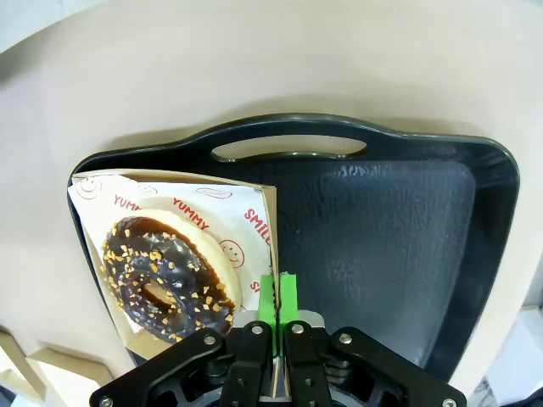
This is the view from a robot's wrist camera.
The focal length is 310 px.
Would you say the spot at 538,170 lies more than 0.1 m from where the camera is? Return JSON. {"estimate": true}
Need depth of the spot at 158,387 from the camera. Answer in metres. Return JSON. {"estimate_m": 0.075}
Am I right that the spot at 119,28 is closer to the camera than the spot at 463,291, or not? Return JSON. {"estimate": true}
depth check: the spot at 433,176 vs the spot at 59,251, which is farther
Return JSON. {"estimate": "spot at 59,251"}
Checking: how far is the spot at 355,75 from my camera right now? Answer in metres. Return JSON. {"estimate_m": 0.155}
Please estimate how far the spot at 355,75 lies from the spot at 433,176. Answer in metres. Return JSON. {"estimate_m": 0.078}
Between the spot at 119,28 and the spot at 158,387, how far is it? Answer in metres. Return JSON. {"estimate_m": 0.187}
